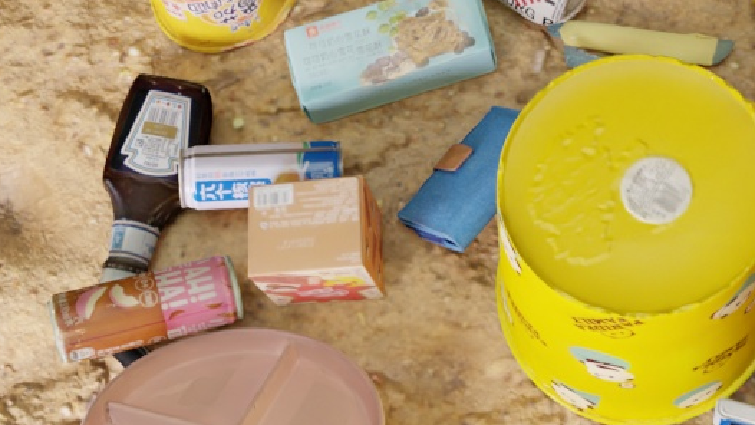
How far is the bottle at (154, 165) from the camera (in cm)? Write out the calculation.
Edge pixels: (175, 78), (114, 279)
Real size across the line of sight ≈ 18.1 cm
Size in pixels = √((175 − 114)² + (279 − 78)²) = 210 px
Focal length ≈ 1320 px
Distance = focal length × real size ÷ size in pixels = 1320 × 18.1 ÷ 210 = 113.8 cm
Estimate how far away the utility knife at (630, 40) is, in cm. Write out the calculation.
Edge pixels: (549, 31), (730, 53)
Real size across the line of sight ≈ 15.8 cm
Size in pixels = √((730 − 549)² + (53 − 31)²) = 182 px
Distance = focal length × real size ÷ size in pixels = 1320 × 15.8 ÷ 182 = 114.6 cm
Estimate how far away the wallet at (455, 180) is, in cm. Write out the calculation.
Edge pixels: (519, 111), (418, 236)
Real size across the line of sight ≈ 13.1 cm
Size in pixels = √((519 − 418)² + (236 − 111)²) = 161 px
Distance = focal length × real size ÷ size in pixels = 1320 × 13.1 ÷ 161 = 107.4 cm
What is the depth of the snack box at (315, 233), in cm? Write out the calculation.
Edge pixels: (247, 241), (382, 241)
Real size across the line of sight ≈ 10.9 cm
Size in pixels = 382 − 247 = 135 px
Distance = focal length × real size ÷ size in pixels = 1320 × 10.9 ÷ 135 = 106.6 cm
